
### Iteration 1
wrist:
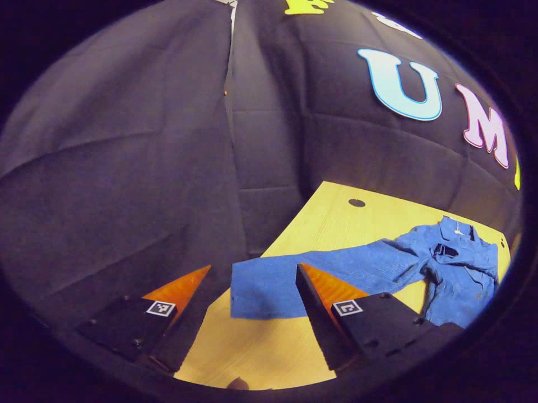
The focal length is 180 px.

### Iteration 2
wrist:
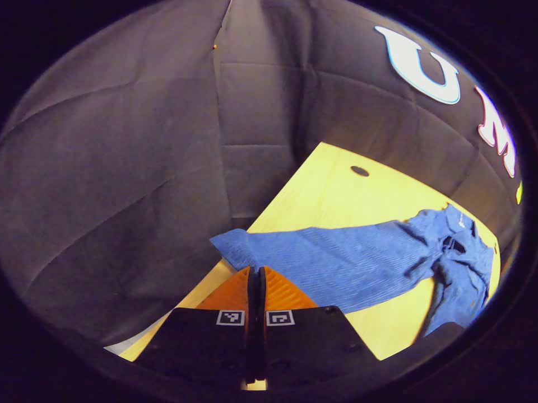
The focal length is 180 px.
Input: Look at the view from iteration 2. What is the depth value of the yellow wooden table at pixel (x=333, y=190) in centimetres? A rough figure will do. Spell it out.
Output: thirty-four centimetres
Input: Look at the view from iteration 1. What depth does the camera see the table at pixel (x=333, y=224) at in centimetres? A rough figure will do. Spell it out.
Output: forty centimetres
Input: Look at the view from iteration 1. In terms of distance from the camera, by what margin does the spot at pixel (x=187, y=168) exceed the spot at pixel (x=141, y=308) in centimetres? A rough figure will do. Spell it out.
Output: forty-five centimetres
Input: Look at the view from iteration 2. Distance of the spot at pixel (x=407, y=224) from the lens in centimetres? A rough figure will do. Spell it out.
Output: twenty-five centimetres
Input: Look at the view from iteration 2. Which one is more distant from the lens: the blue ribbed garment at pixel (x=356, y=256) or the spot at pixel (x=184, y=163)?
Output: the spot at pixel (x=184, y=163)
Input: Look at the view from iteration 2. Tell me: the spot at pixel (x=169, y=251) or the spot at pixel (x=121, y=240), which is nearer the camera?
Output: the spot at pixel (x=121, y=240)
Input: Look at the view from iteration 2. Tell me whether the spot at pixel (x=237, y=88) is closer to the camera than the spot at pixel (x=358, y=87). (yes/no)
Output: no
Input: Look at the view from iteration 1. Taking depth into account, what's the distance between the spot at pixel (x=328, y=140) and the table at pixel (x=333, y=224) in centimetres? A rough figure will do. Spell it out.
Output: thirty-eight centimetres
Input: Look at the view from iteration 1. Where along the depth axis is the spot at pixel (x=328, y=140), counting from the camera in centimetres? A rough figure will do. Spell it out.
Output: sixty centimetres
